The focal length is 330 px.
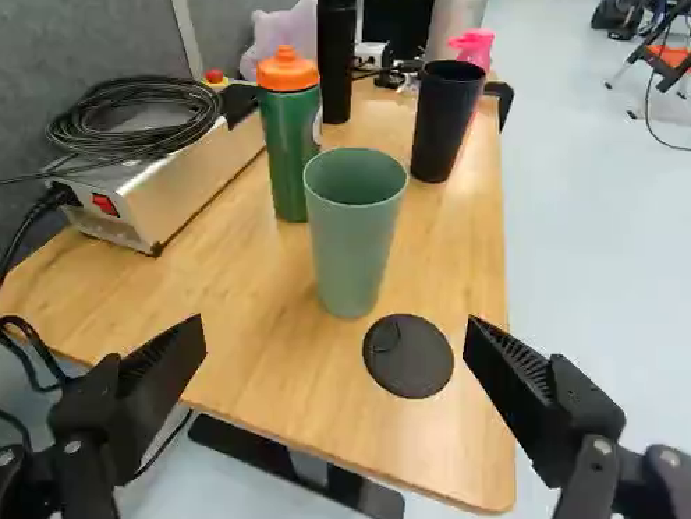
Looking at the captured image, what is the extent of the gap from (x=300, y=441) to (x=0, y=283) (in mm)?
348

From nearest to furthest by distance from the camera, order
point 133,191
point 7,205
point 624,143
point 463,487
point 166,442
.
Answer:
point 463,487, point 133,191, point 7,205, point 166,442, point 624,143

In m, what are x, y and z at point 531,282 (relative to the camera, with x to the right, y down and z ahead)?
(0.736, 0.090, 1.347)

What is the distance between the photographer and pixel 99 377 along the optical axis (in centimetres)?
11.7

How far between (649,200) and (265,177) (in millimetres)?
2115

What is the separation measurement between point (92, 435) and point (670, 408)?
1459mm

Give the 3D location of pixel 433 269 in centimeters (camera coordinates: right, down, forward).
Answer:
(11.1, 1.3, 42.7)

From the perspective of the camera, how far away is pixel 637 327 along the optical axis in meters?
1.223

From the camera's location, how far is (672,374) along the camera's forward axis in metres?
1.101

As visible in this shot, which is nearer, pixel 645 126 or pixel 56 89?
pixel 56 89

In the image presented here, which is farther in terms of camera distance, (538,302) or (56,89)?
(538,302)

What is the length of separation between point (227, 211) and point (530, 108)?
9.152ft

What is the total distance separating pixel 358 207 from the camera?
244 mm

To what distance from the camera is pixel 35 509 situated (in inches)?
4.02

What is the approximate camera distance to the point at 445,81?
0.431 meters

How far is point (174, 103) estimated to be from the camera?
1.606ft

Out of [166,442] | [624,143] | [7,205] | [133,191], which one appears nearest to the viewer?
[133,191]

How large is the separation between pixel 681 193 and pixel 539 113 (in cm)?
104.4

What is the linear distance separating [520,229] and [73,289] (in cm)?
164.8

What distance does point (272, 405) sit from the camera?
1.010ft

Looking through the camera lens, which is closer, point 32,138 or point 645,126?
point 32,138

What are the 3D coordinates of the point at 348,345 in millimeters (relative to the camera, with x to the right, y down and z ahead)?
(3, 89, 352)

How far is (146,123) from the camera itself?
449mm
